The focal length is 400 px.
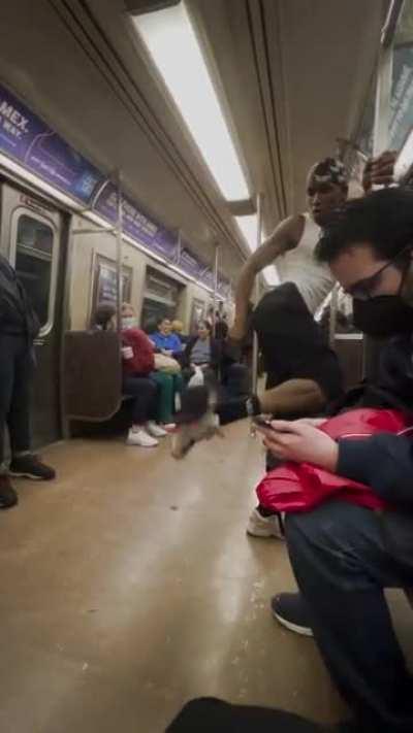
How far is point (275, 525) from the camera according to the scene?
2.03 metres

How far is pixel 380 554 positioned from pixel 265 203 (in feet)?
14.1

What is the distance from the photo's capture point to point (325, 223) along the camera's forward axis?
42.0 inches

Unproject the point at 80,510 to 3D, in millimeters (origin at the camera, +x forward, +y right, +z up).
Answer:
(2297, -718, -821)

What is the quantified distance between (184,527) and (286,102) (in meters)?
2.75

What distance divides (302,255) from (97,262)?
129 inches

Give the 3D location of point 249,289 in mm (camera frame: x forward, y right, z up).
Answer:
(1765, 187, 338)

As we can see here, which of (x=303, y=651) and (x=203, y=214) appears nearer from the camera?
(x=303, y=651)

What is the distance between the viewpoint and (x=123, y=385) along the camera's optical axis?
4043mm

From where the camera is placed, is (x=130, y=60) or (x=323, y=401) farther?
(x=130, y=60)

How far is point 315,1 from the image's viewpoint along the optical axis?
6.17ft

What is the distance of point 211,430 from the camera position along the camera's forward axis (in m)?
1.21

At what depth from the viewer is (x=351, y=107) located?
9.20 feet

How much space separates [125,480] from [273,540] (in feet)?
4.08

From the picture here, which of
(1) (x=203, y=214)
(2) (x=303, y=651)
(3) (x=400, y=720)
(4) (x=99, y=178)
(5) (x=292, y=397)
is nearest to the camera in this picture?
(3) (x=400, y=720)

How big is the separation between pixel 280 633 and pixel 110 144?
3.53 metres

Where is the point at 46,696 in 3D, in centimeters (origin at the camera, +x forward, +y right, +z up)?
(108, -43, -88)

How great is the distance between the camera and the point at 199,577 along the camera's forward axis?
5.47 feet

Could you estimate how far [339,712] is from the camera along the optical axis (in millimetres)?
1052

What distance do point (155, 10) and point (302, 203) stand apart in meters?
3.12

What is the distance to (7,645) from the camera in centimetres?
126

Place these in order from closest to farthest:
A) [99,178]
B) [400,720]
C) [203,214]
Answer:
[400,720], [99,178], [203,214]

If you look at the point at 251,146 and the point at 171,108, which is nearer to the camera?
the point at 171,108
